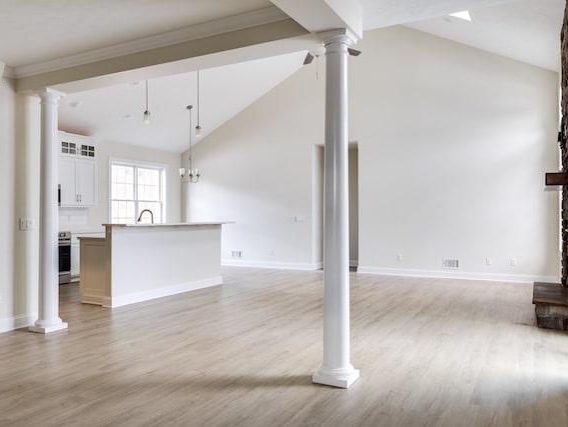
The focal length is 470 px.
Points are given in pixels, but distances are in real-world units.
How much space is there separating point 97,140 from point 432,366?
297 inches

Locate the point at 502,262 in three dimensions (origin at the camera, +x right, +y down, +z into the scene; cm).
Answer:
(370, 83, 800)

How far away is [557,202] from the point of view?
301 inches

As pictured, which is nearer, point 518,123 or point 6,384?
point 6,384

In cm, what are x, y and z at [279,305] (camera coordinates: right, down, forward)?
(-6, 117, 598)

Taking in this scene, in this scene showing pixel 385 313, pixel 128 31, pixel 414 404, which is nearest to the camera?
pixel 414 404

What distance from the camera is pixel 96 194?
8850mm

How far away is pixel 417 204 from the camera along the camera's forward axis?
863 centimetres

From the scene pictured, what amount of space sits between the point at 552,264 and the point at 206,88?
677 centimetres

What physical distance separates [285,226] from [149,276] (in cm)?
413

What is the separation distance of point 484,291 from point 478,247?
137 cm

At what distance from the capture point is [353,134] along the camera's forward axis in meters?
9.24

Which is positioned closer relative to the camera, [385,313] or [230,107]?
[385,313]

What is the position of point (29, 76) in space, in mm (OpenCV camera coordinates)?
(-2601, -1397, 4742)

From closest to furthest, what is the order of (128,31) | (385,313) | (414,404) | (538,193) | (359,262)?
(414,404) → (128,31) → (385,313) → (538,193) → (359,262)

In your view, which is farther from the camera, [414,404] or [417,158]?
[417,158]

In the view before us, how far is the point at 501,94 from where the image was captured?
801 cm

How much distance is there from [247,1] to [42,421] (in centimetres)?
293

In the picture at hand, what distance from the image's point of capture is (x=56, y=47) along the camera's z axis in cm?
418

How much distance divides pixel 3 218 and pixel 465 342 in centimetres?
462

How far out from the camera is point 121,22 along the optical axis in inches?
141

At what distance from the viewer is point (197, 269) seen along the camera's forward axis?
725cm

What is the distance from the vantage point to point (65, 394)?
3.01 meters
